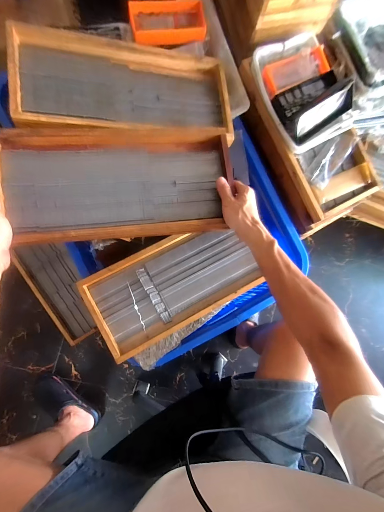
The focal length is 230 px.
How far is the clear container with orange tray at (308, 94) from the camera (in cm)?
56.1
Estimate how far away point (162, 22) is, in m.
0.525
